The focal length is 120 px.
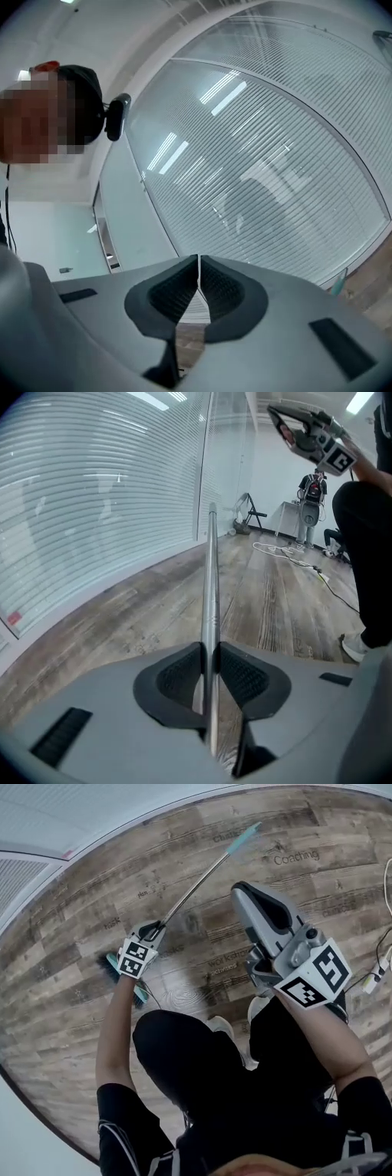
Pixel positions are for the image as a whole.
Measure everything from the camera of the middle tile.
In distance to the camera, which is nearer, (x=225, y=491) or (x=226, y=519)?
(x=225, y=491)

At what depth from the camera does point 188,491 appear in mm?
610

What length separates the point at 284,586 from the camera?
1.431 feet

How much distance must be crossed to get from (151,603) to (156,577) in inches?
5.90

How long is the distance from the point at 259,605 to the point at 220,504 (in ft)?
3.66

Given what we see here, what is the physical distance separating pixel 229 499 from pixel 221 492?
1.007 ft

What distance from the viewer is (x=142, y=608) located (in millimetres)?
316

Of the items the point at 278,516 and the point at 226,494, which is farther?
the point at 278,516

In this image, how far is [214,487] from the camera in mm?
795

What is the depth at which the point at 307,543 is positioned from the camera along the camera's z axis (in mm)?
1554

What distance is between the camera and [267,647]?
21.8 cm

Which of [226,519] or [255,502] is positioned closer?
[226,519]

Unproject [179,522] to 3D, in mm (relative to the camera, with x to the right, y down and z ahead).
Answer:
(-107, -398, 660)

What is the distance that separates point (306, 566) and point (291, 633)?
2.556 ft

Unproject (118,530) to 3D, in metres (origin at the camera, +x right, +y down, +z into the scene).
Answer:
(-0.298, -0.213, 0.376)

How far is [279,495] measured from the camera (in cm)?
172.9

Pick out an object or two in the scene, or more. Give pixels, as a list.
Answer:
- handle [211, 583]

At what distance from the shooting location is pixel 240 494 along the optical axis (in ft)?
4.75
